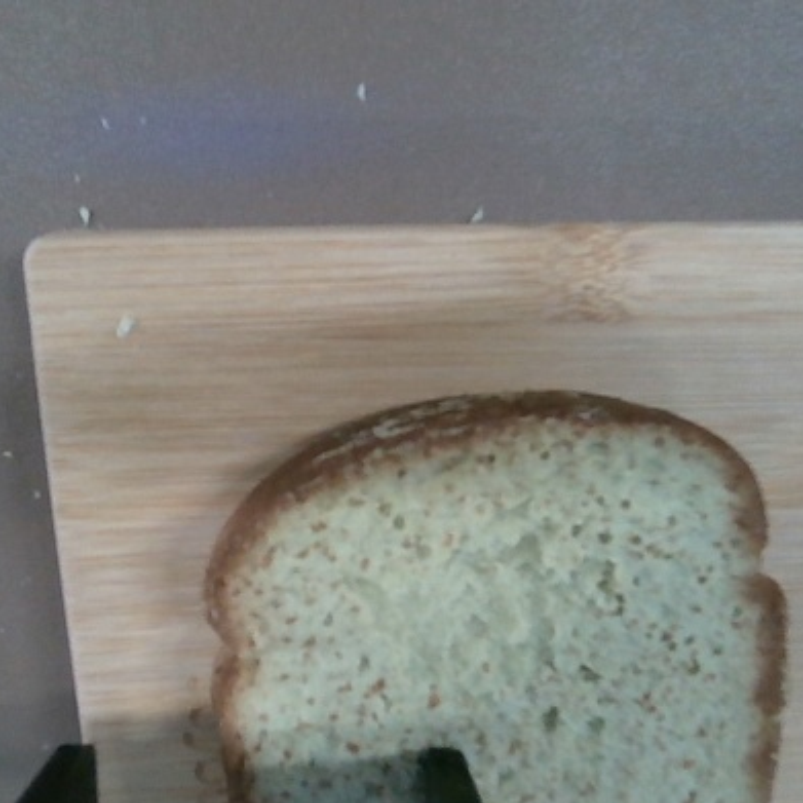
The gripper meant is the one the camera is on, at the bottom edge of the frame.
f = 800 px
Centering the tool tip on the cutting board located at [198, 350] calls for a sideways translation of 0.4 inches to the left.
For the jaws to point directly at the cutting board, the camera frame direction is up.
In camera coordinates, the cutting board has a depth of 5.5 inches.
